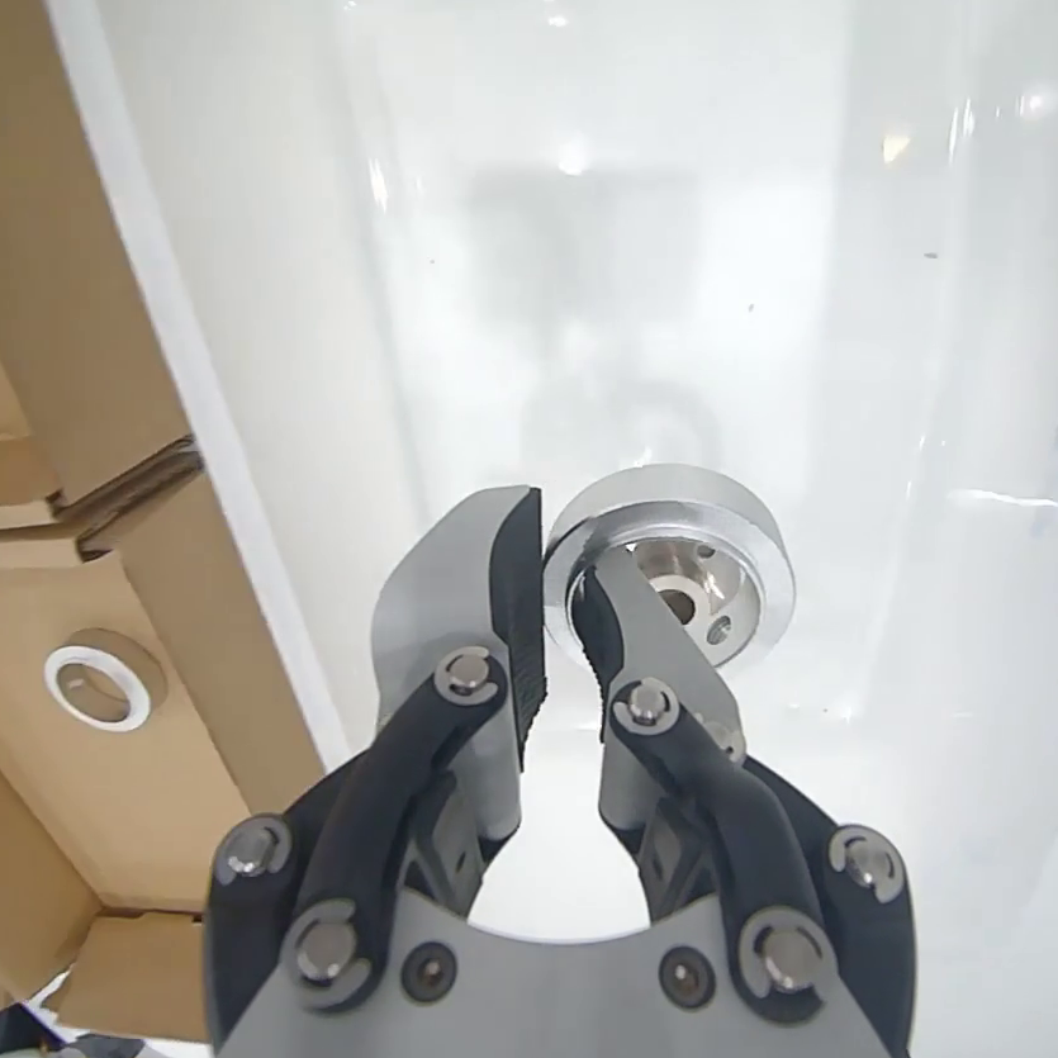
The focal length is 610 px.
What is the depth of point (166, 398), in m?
0.198
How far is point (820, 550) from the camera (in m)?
0.225
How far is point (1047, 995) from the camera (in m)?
0.413
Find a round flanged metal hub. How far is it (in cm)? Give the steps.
Position in the image: (703, 540)
Edge pixels: (545, 559), (791, 568)
Span in the image = sqrt((791 - 545)^2 + (568 - 559)^2) = 246 px
Physical span ≈ 5.1 cm
Distance = focal length * physical span / span in the image = 610 * 5.1 / 246 = 12.6 cm
